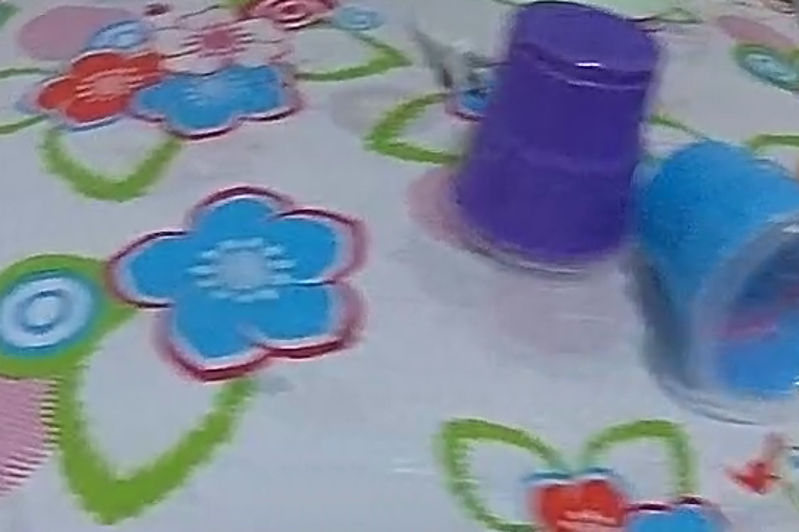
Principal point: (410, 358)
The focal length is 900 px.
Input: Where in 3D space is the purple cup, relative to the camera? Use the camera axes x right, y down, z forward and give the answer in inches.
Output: (1.5, -2.7, 11.3)
